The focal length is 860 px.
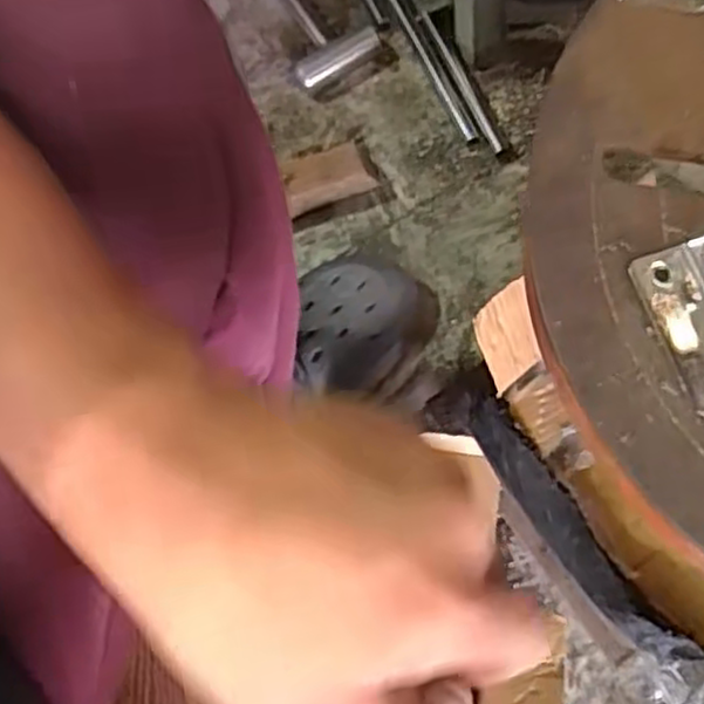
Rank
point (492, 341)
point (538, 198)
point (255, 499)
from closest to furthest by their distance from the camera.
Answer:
point (255, 499), point (538, 198), point (492, 341)

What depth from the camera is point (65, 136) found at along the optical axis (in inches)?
14.62

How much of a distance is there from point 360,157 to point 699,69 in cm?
58.2

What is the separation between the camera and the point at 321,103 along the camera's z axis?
94.8cm

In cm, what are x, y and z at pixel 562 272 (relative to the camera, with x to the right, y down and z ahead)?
(7.6, -2.9, 30.1)

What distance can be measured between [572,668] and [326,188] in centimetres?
51.7

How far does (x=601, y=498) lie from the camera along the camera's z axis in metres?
0.674

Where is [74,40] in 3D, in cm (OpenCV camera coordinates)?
(-10.5, -12.0, 34.5)

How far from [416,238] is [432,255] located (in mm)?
26

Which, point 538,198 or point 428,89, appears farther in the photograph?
point 428,89

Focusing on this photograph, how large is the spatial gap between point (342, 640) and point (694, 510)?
125 mm

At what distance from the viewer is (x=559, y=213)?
306 mm

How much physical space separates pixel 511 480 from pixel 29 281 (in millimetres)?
435

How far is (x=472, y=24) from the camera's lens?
81.5 cm

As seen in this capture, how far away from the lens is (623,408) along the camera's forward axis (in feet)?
0.939

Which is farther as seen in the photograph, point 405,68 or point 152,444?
point 405,68

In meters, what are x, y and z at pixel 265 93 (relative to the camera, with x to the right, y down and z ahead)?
(-0.090, -0.284, 0.958)

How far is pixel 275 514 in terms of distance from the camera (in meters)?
0.234

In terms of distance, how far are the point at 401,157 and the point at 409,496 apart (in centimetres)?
71.9

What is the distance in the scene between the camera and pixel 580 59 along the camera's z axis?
32.1 centimetres

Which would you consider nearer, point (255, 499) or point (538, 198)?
point (255, 499)

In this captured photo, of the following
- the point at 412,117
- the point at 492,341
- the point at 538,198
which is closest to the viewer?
the point at 538,198

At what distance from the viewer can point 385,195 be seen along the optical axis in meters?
0.902
